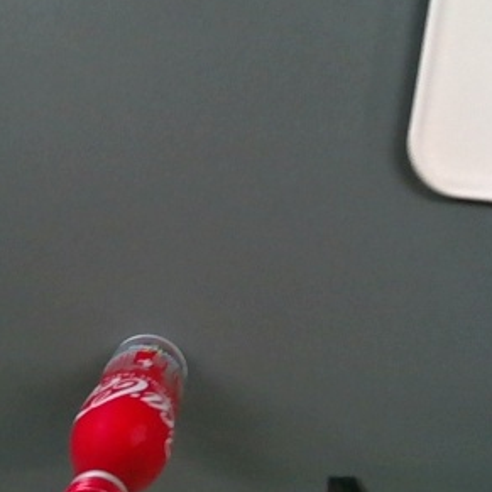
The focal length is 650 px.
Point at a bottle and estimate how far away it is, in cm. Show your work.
Location: (124, 425)
Edges: (74, 419), (160, 469)
Size in the image = sqrt((160 - 74)^2 + (469 - 419)^2) = 99 px
Real size ≈ 5.1 cm
Distance from the camera = focal length * real size / size in the image = 650 * 5.1 / 99 = 33.5 cm
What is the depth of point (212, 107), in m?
0.401
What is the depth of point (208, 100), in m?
0.401
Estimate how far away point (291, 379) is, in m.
0.434
